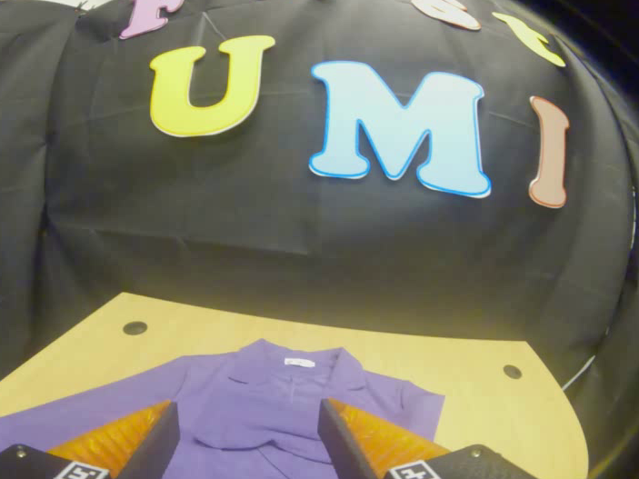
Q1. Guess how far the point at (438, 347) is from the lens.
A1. 56.5 cm

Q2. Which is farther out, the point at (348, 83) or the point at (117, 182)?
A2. the point at (117, 182)

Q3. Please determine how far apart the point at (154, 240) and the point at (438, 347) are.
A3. 71.1 cm

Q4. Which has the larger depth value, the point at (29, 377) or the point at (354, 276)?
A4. the point at (354, 276)

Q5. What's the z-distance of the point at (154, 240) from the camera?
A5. 61.8 cm

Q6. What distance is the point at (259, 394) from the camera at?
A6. 36.8 cm

